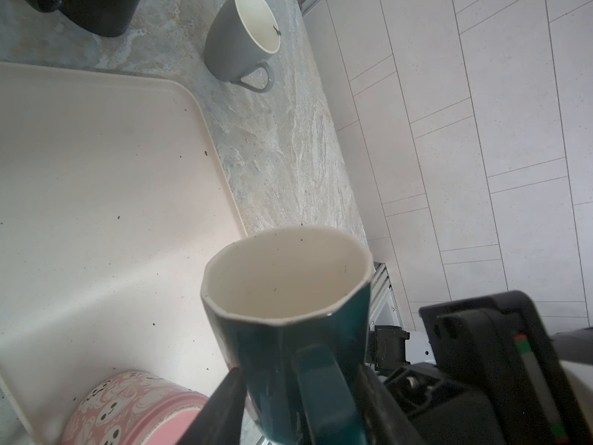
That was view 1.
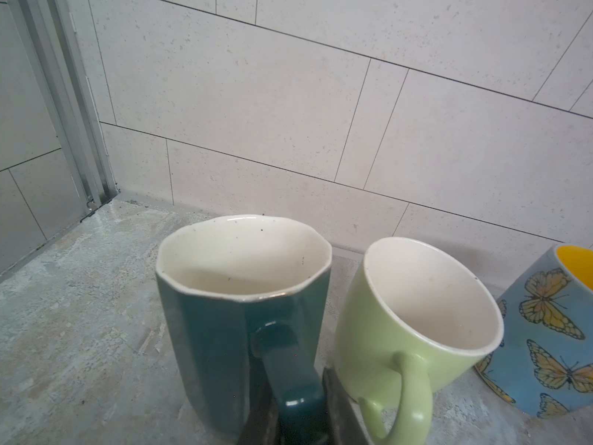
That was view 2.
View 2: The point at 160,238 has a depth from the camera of 28 centimeters.
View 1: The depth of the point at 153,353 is 27 centimeters.
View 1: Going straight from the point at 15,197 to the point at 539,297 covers 96 centimeters.
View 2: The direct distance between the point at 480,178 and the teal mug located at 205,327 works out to 33 centimeters.
